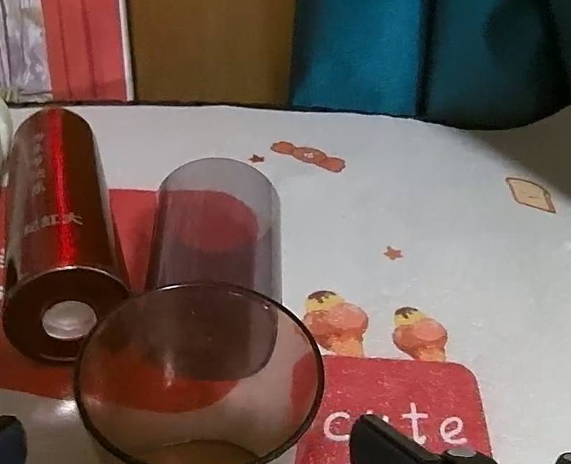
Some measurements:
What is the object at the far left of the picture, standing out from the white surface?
It is a shiny red cylindrical container with pale writing on its side.
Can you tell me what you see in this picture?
I see two see-through cups and a shiny red cylinder on a white surface decorated with red patches and little food drawings.
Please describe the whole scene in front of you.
A white tabletop or cover printed with ice creams, a slice of bread, stars and red patches fills most of the view. A red cylindrical container and two translucent cups are grouped on the left side. Behind the surface there are brown and teal areas, with some red and patterned material at the upper left.
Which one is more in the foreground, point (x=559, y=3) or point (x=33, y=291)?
point (x=33, y=291)
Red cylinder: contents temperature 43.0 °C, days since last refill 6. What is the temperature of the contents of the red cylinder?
The contents of the red cylinder are at 43.0 °C.
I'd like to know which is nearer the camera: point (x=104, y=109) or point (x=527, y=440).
point (x=527, y=440)
